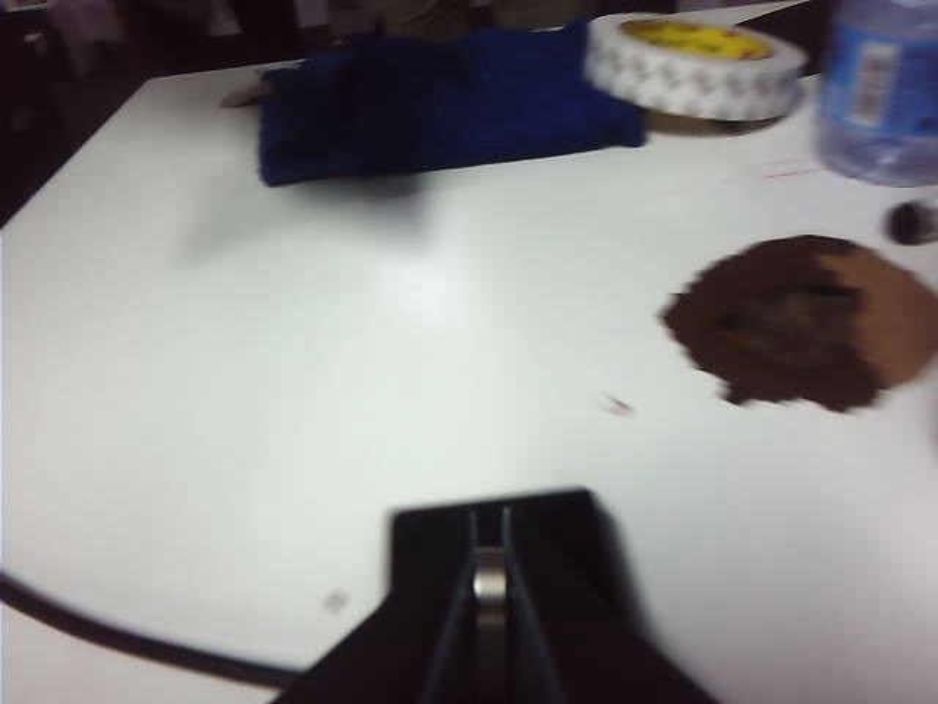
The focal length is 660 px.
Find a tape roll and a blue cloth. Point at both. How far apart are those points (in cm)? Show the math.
Tape roll: at (695, 60), depth ≈ 32.6 cm
Blue cloth: at (438, 104), depth ≈ 38.5 cm
Gap in the image plane ≈ 12.8 cm
Depth gap = 38.5 − 32.6 = 5.9 cm
Straight-line distance = √(gap in the image plane² + depth gap²) = √(12.8² + 5.9²) = 14.1 cm
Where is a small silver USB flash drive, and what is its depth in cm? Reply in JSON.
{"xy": [488, 580], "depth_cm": 9.2}
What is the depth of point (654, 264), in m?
0.257
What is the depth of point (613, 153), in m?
0.342
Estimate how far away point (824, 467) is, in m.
0.178
